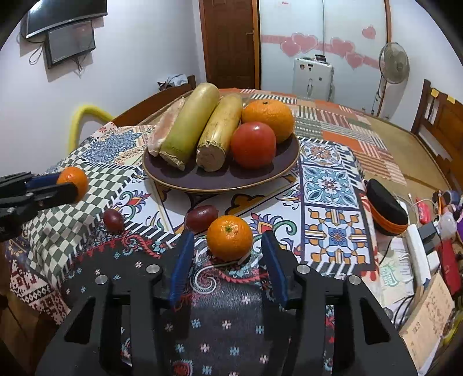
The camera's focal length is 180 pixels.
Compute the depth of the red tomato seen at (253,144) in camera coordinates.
approx. 16.1 centimetres
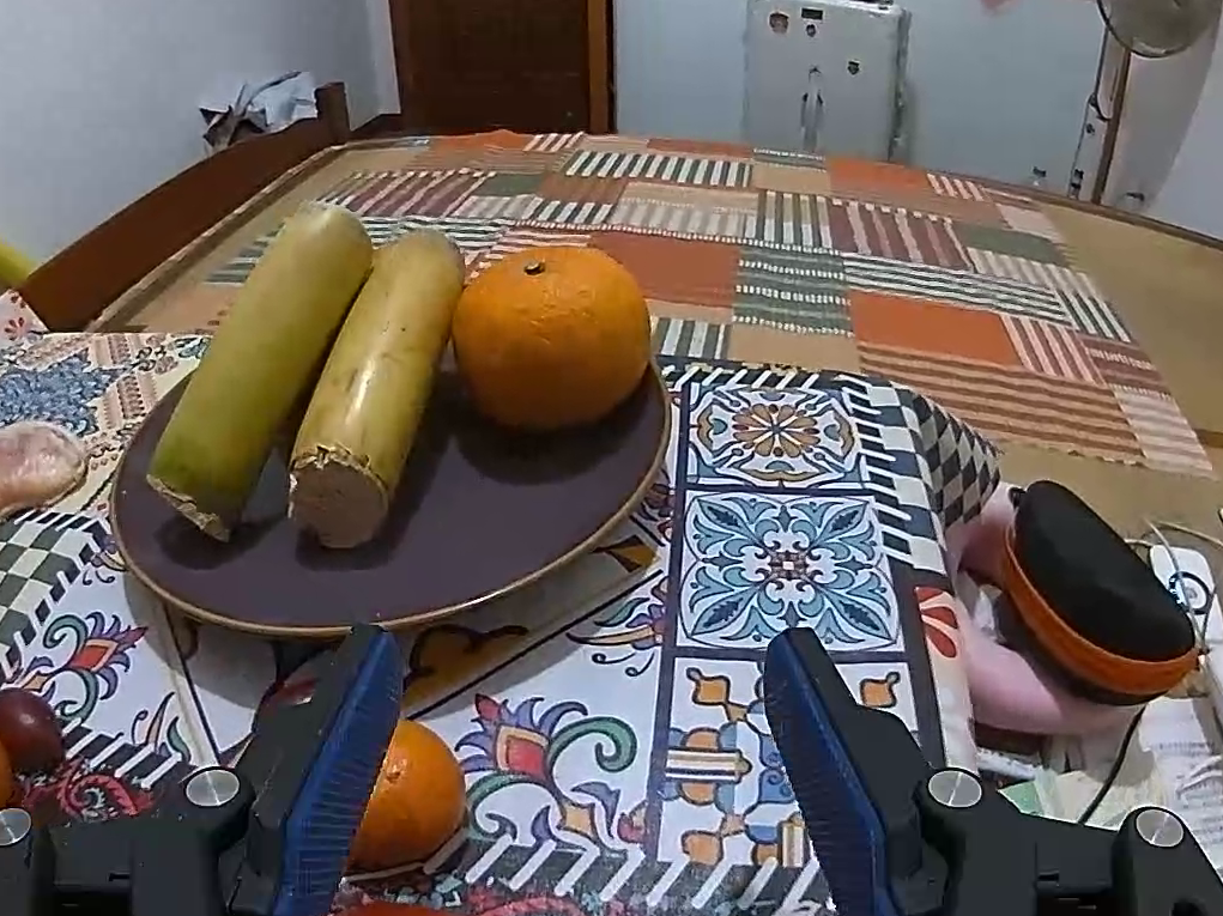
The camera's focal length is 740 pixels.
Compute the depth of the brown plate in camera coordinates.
approx. 22.7 centimetres
